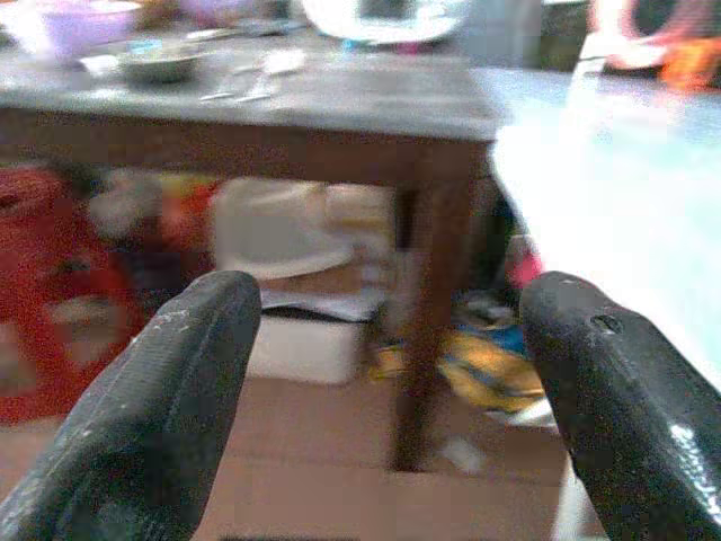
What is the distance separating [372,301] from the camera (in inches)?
35.83

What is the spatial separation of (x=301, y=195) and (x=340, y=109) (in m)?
0.707

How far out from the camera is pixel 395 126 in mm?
480

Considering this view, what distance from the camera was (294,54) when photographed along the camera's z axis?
704 millimetres

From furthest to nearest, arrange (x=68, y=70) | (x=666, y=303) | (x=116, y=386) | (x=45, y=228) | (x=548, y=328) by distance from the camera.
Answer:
1. (x=45, y=228)
2. (x=68, y=70)
3. (x=666, y=303)
4. (x=548, y=328)
5. (x=116, y=386)

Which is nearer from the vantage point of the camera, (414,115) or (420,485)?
(414,115)

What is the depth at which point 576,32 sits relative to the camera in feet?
2.714

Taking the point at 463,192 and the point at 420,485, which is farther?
the point at 420,485

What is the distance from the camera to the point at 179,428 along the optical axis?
6.2 cm

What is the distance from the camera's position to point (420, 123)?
475 mm

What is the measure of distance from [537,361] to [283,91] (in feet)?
1.618

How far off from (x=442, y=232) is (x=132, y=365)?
524 millimetres

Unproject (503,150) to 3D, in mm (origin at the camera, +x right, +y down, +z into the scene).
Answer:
(144, -124, 471)

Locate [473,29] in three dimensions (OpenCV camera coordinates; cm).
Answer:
(19.5, -42.6, 80.4)

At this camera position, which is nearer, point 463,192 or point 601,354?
point 601,354

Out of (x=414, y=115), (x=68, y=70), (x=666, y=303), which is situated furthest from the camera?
(x=68, y=70)

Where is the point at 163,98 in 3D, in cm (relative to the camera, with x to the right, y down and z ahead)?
(-21.2, -18.3, 48.4)

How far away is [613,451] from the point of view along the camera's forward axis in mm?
66

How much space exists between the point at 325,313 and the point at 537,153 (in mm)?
618

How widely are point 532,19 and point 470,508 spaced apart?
3.298 feet

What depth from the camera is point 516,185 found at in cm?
41.8

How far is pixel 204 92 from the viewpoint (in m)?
0.501

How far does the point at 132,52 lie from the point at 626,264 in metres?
0.596
